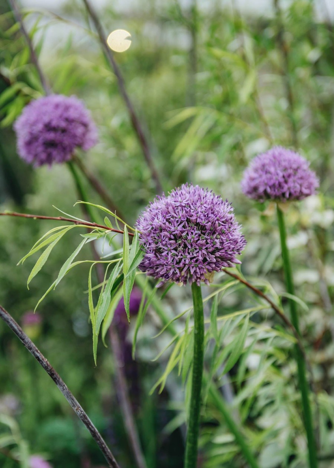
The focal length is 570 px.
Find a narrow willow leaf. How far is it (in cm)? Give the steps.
Position in the image: (91, 314)
Edge pixels: (92, 263), (95, 364)
Size in the image = √((95 − 92)² + (364 − 263)²) = 101 px
Physical size ≈ 8.6 cm
Distance from the camera = focal length × physical size / size in the image = 570 × 8.6 / 101 = 48.5 cm
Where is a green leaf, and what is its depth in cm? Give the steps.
Position in the image: (106, 298)
Edge pixels: (95, 332), (120, 259)
Size in the image = √((120 − 95)² + (332 − 259)²) = 77 px
Physical size ≈ 6.6 cm
Distance from the camera = focal length × physical size / size in the image = 570 × 6.6 / 77 = 48.9 cm
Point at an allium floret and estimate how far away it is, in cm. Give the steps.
Position in the image: (189, 235)
Edge pixels: (143, 246), (238, 224)
Size in the image = √((238 − 143)² + (246 − 224)²) = 98 px
Physical size ≈ 8.8 cm
Distance from the camera = focal length × physical size / size in the image = 570 × 8.8 / 98 = 51.2 cm
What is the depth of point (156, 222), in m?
0.517
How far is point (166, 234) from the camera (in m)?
0.506
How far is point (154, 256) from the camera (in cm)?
51.5
